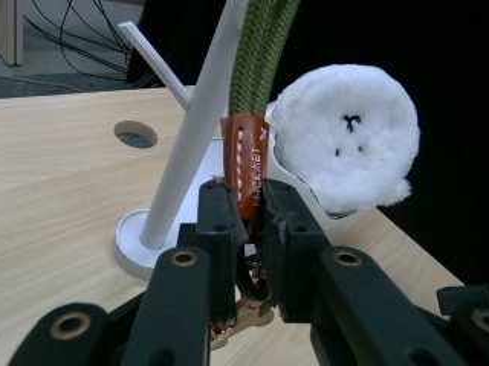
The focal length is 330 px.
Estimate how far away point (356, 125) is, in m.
0.29
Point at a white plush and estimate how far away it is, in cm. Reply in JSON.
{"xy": [350, 156], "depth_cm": 29.3}
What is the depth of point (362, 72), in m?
0.27
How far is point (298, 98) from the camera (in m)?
0.26
